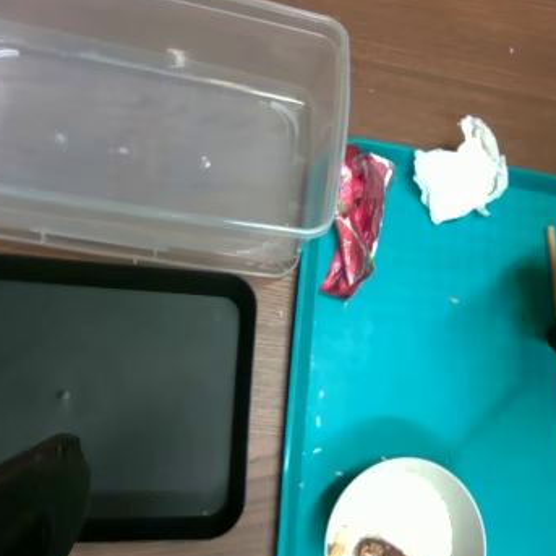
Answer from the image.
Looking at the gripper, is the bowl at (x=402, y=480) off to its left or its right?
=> right
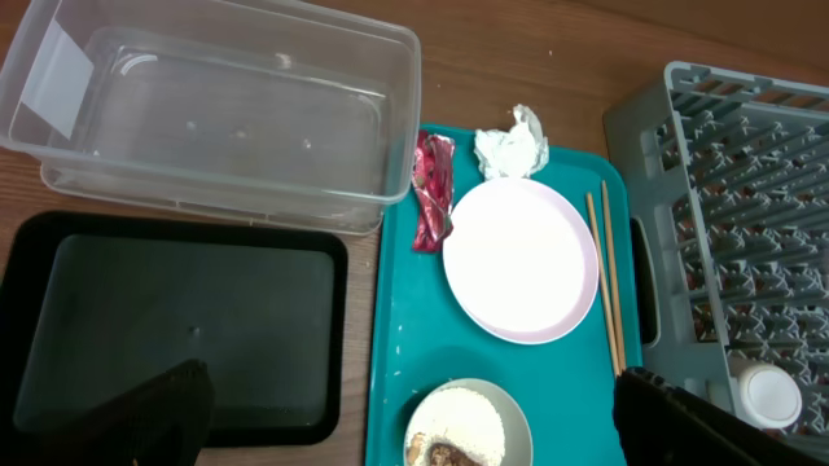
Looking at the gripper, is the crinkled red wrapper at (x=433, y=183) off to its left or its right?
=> right
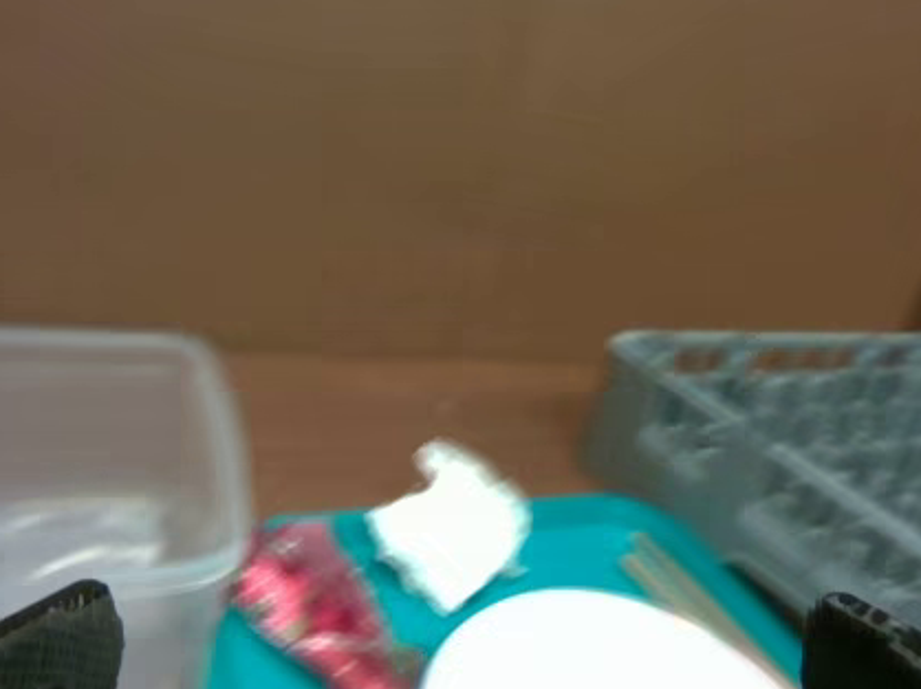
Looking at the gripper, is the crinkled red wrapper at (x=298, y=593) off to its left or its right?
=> left
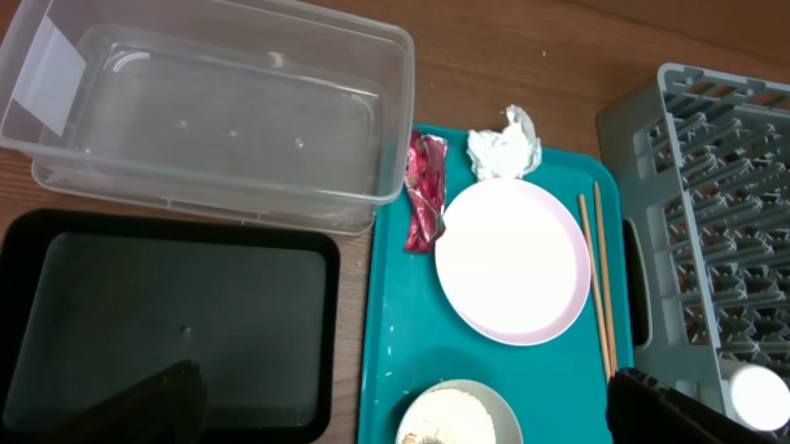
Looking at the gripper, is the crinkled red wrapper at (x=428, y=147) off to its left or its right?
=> right
